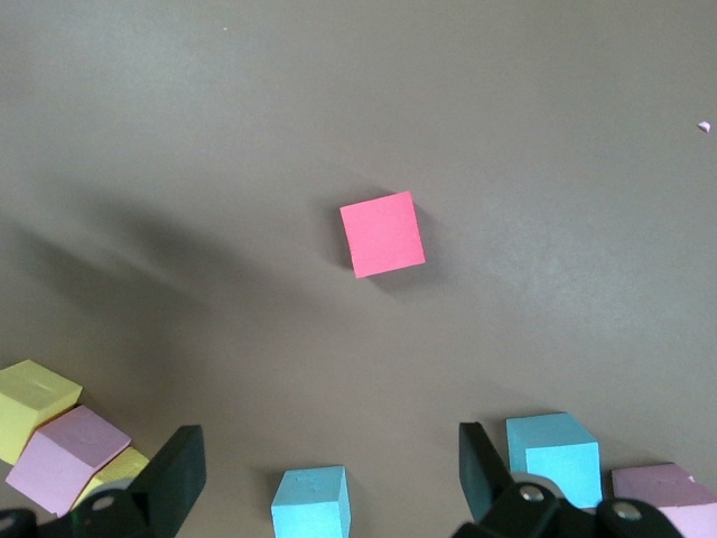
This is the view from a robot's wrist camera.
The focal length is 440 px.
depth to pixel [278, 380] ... 43 centimetres
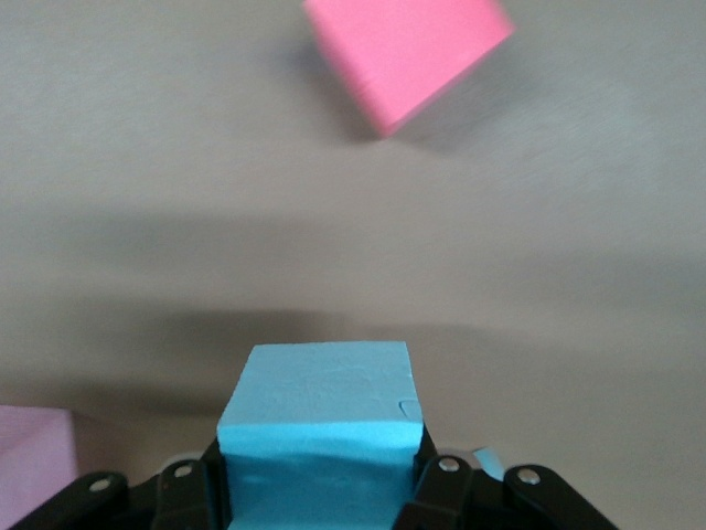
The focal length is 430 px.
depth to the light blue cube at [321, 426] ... 12 centimetres
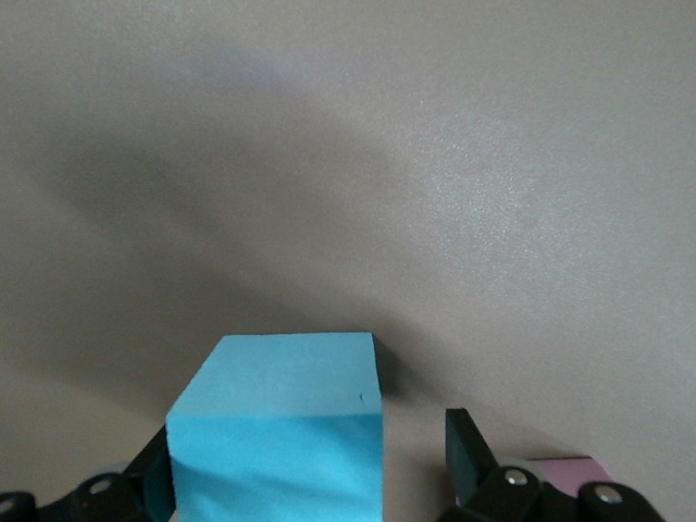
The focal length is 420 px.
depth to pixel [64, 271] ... 17 centimetres
